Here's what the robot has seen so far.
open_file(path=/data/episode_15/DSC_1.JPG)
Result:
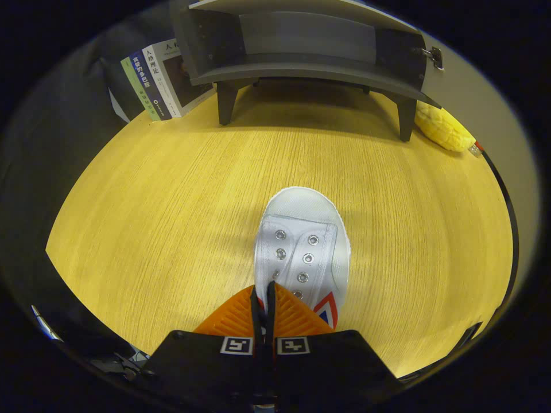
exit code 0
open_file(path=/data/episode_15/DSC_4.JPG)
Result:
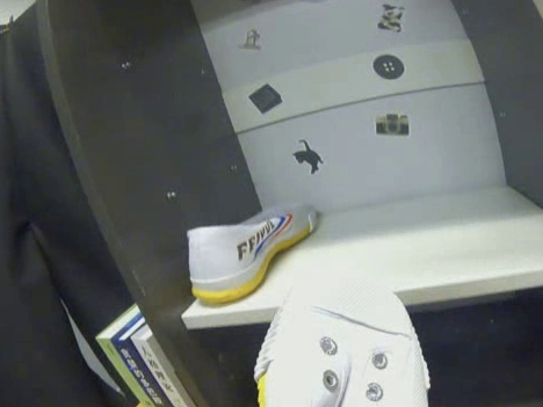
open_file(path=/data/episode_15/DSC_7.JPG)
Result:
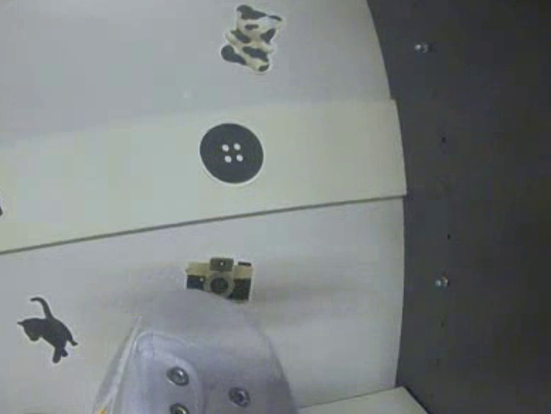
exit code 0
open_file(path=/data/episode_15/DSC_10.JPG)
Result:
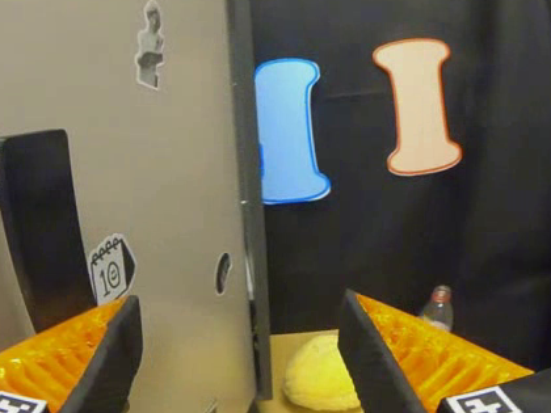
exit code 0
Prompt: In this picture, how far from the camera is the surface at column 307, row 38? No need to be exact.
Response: 693 millimetres

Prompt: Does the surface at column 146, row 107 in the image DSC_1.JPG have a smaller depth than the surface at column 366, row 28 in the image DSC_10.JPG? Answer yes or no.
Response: yes

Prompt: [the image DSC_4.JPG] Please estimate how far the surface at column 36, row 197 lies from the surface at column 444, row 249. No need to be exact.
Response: 872 millimetres

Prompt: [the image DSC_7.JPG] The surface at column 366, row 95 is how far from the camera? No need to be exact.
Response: 303 millimetres

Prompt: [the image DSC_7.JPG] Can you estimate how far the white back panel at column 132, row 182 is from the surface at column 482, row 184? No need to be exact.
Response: 200 millimetres

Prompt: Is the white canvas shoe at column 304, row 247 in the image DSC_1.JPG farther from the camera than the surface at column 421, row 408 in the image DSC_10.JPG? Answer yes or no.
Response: yes

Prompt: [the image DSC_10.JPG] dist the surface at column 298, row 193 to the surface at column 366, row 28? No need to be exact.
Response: 364 millimetres

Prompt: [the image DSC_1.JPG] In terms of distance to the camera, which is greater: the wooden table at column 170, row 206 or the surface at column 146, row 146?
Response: the surface at column 146, row 146

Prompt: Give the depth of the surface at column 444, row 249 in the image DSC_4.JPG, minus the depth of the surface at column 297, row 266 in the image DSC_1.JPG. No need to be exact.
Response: 154 millimetres

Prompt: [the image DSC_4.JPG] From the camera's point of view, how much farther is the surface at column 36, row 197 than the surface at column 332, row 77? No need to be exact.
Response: 319 millimetres

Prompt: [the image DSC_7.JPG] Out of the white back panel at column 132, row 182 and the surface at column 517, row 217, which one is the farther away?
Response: the white back panel at column 132, row 182

